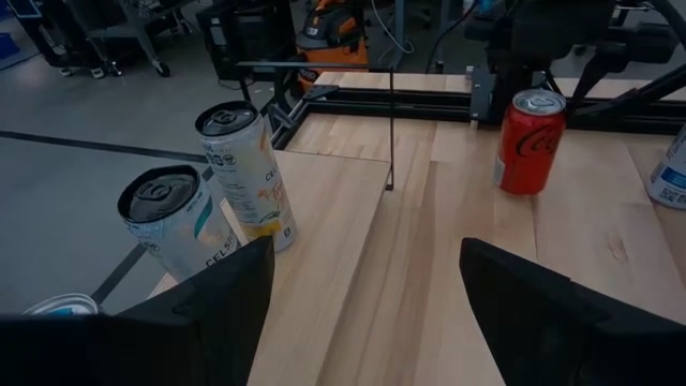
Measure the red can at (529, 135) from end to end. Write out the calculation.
Real size ≈ 13.0 cm
Edges: (510, 193), (545, 91)
Apparent size = √((545 − 510)² + (193 − 91)²) = 108 px
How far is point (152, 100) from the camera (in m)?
2.942
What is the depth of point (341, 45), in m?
2.279
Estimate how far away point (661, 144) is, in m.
0.510
